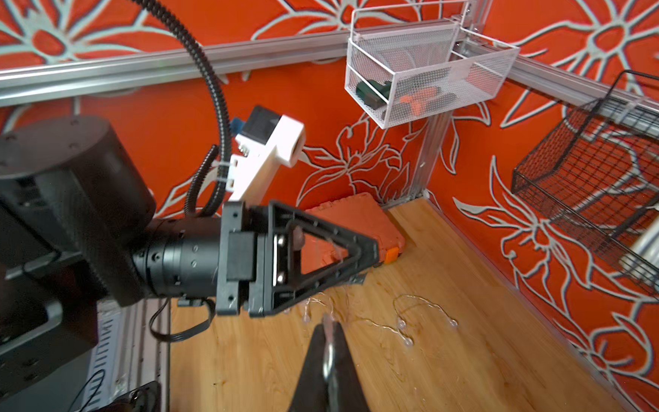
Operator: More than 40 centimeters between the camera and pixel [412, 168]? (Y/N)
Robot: Y
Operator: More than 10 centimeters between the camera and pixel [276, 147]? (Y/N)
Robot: Y
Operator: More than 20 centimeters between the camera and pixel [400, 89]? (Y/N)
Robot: Y
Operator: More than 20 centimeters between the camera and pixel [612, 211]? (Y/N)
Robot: Y
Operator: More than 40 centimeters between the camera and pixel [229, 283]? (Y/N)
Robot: N
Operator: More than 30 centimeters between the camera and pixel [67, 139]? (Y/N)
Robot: N
